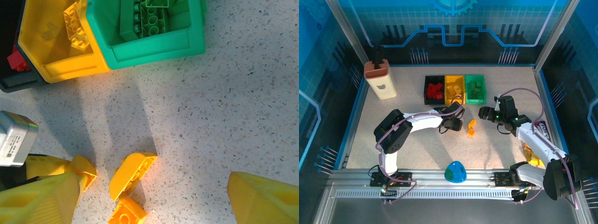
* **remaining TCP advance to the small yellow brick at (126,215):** 0.062m
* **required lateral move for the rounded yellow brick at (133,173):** Left
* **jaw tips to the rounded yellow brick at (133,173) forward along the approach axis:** 0.079m
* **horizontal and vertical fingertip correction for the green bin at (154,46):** Right 0.003m and up 0.049m
